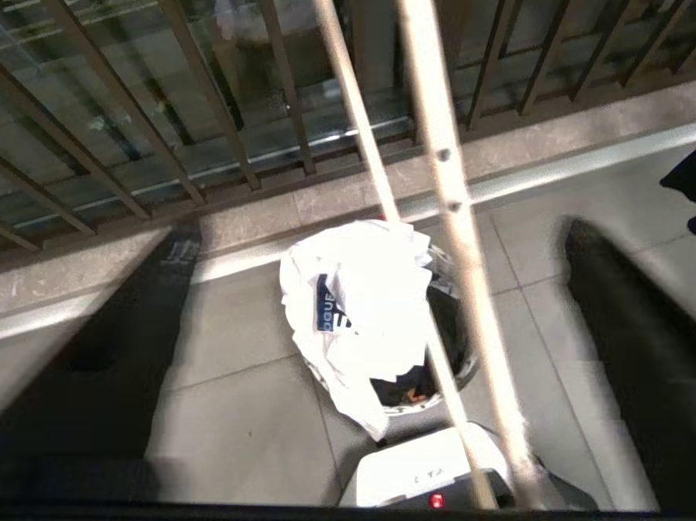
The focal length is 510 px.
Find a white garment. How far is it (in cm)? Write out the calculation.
Location: (361, 260)
Endpoints: (355, 222), (355, 420)
Apparent span = 420 - 222 = 198 px
True span ≈ 39.2 cm
Depth = focal length * true span / apparent span = 510 * 39.2 / 198 = 101.0 cm
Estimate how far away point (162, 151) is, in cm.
96.8
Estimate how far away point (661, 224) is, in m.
1.42
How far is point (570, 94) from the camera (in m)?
1.18
